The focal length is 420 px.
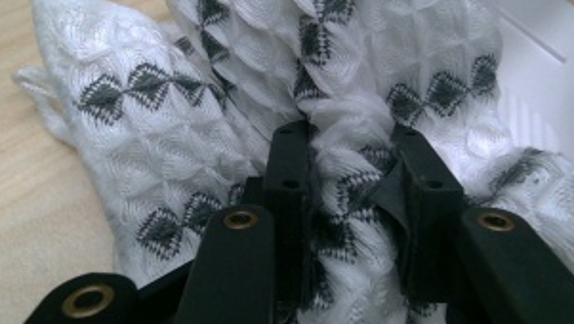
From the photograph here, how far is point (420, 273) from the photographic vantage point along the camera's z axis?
0.072m

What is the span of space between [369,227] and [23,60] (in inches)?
4.59

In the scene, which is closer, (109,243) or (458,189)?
(458,189)

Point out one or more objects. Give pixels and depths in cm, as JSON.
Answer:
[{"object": "cloth", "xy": [336, 81], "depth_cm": 8.0}]

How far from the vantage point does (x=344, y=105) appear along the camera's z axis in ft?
0.266

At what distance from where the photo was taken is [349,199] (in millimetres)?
76

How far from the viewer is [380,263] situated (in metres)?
0.074

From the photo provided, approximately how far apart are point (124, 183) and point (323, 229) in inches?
1.64

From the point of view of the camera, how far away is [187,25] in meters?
0.095

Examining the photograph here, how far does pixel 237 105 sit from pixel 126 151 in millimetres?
26

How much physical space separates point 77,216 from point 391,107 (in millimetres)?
81

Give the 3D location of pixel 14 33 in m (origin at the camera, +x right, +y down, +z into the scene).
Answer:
(-0.086, -0.041, 0.132)

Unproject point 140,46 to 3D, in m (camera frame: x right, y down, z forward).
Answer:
(-0.033, -0.026, 0.094)

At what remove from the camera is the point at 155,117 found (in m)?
0.088

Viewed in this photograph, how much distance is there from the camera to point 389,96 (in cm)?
8.4

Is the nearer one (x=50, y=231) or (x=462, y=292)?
(x=462, y=292)

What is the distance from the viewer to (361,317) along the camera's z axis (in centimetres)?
7.2
